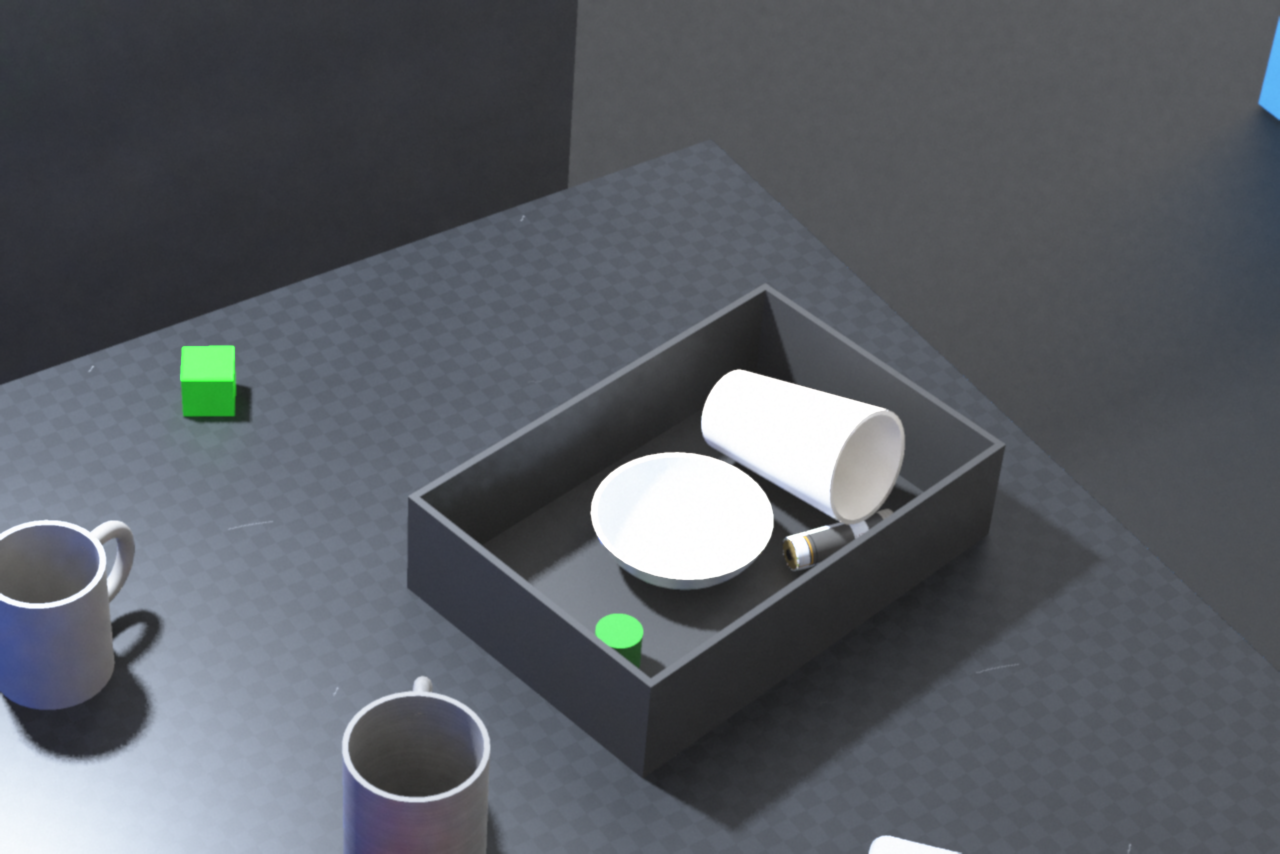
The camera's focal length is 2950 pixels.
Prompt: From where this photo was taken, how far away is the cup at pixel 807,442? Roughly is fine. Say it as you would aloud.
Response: one hundred seventy-six centimetres

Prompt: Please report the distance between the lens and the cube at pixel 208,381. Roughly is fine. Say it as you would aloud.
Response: one hundred eighty-four centimetres

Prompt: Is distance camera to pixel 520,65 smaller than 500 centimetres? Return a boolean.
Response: true

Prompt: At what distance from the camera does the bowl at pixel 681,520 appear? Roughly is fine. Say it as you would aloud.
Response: one hundred eighty centimetres

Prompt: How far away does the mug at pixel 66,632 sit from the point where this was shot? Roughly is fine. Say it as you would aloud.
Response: one hundred sixty-three centimetres

